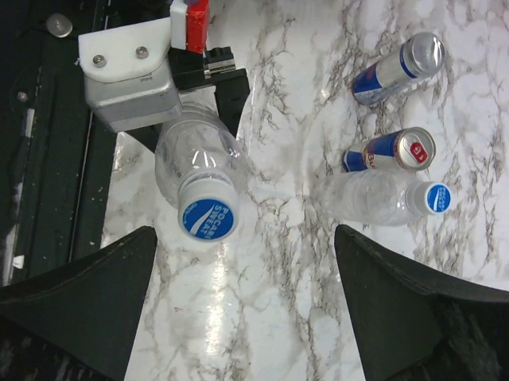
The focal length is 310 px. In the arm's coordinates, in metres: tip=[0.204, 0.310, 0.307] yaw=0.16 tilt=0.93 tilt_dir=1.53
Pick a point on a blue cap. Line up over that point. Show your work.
Blue cap: at (208, 218)
Where the gripper would land: (241, 232)
Offset right in the image ≈ -0.016 m
Offset up in the image ≈ 0.007 m
Image right, in the arm's axes = (cos(yaw), sin(yaw)) = (cos(0.16), sin(0.16)) = (0.987, 0.159)
Image up, in the arm's axes = (-sin(yaw), cos(yaw)) = (-0.159, 0.987)
Move = offset right * image right + offset up * image up = -0.016 * (0.987, 0.159) + 0.007 * (-0.159, 0.987) = (-0.017, 0.004) m
New position = tip + move = (0.204, 0.310) + (-0.017, 0.004) = (0.187, 0.314) m
Length of the move = sqrt((-0.017)^2 + 0.004^2) = 0.017 m
Lined up before the move (within 0.02 m)? 0.017 < 0.02, so yes
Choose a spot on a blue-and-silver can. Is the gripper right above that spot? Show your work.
Blue-and-silver can: at (395, 71)
Where the gripper would land: (241, 232)
Offset right in the image ≈ 0.234 m
Offset up in the image ≈ 0.175 m
Image right, in the arm's axes = (cos(yaw), sin(yaw)) = (cos(0.16), sin(0.16)) = (0.987, 0.159)
Image up, in the arm's axes = (-sin(yaw), cos(yaw)) = (-0.159, 0.987)
Move = offset right * image right + offset up * image up = 0.234 * (0.987, 0.159) + 0.175 * (-0.159, 0.987) = (0.203, 0.210) m
New position = tip + move = (0.204, 0.310) + (0.203, 0.210) = (0.407, 0.520) m
Length of the move = sqrt(0.203^2 + 0.210^2) = 0.292 m
Lined up (within 0.02 m)? 0.292 >= 0.02, so no
